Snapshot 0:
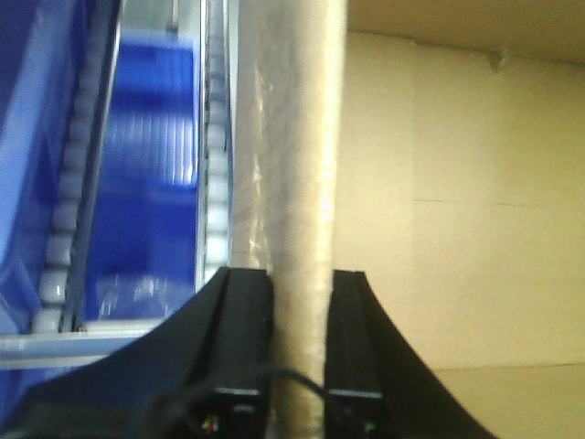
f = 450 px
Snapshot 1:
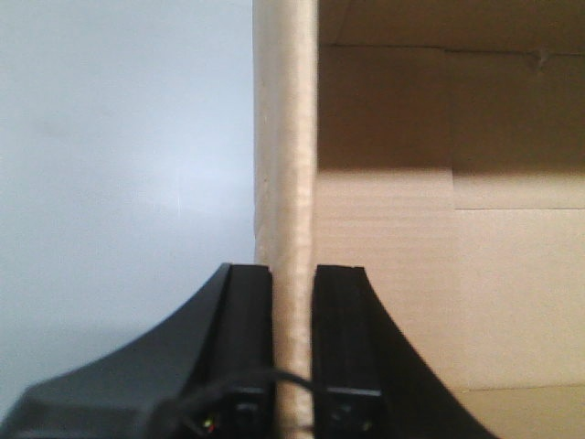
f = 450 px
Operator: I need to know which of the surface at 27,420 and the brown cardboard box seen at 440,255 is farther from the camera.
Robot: brown cardboard box seen at 440,255
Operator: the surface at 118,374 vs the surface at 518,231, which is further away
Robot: surface at 518,231
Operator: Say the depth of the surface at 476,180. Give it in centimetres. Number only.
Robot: 31.5
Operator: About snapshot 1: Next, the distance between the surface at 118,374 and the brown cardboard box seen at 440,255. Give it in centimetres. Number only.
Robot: 28.9
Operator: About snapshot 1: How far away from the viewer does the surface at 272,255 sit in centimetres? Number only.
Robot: 11.5
